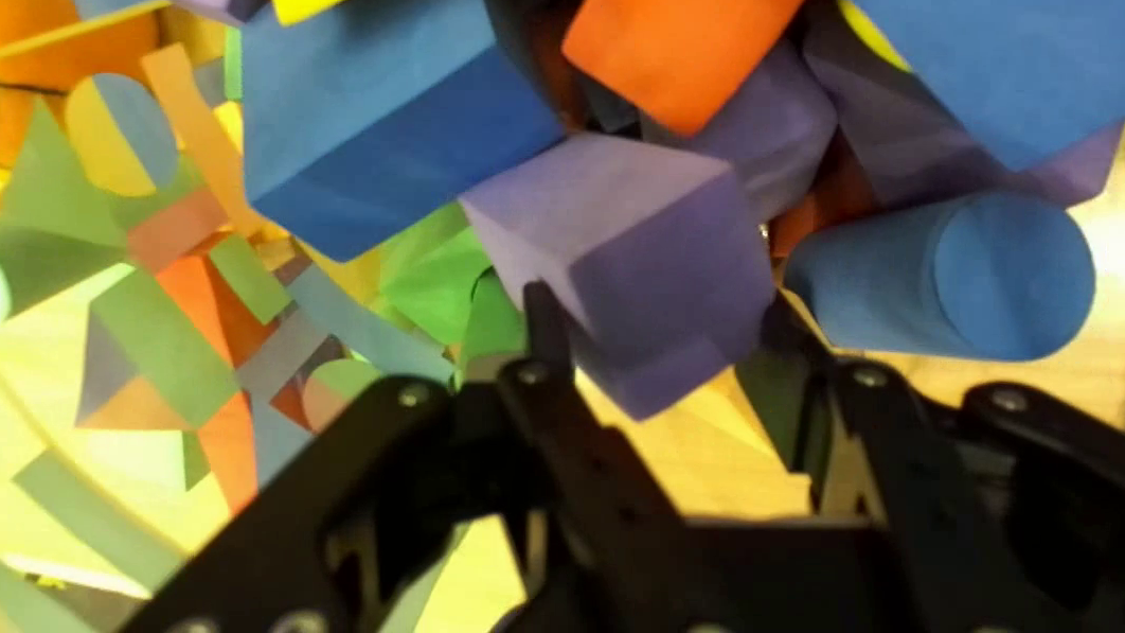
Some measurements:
The breadth of the purple block at [617, 221] is about 4.1cm.
The Euclidean distance from the purple block at [617, 221] to the blue block at [443, 122] measures 5.2cm.
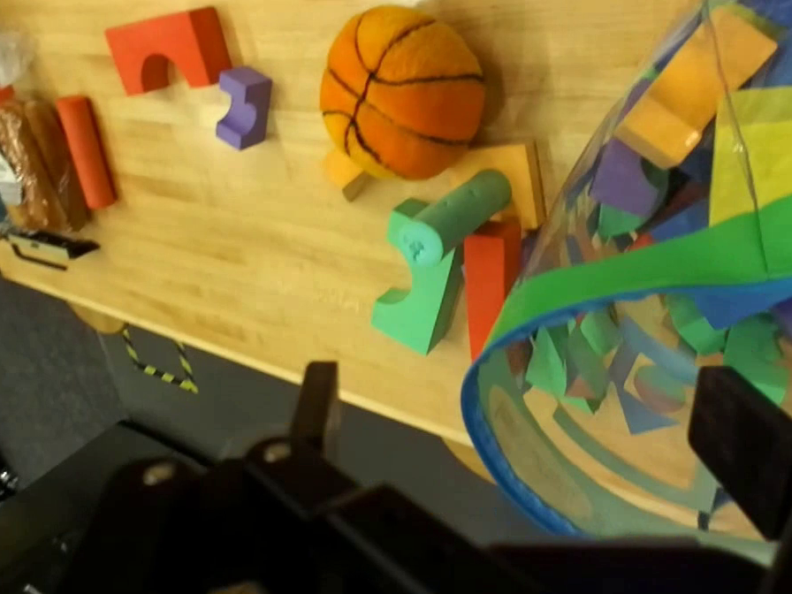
The breadth of the green cylinder is about 3.4cm.
The Euclidean distance from the orange ball at [403, 76] to the green cylinder at [451, 217] measures 10.9cm.
